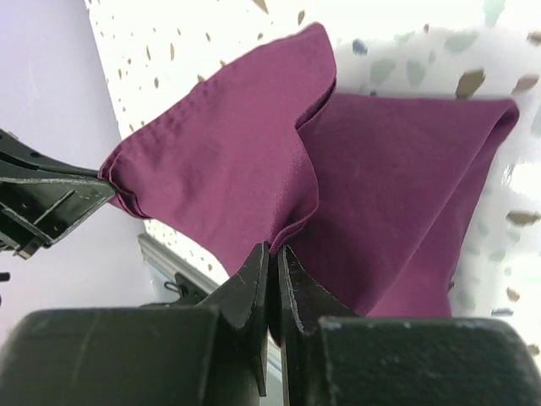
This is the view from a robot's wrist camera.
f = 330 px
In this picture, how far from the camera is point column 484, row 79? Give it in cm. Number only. 21.8
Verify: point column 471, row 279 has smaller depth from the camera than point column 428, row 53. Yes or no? no
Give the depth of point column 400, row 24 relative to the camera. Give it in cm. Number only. 24.3
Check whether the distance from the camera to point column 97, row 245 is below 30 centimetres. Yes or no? no
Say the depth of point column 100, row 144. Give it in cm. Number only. 74.0
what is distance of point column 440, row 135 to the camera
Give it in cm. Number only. 21.6
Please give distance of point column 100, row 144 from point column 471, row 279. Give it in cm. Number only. 75.5
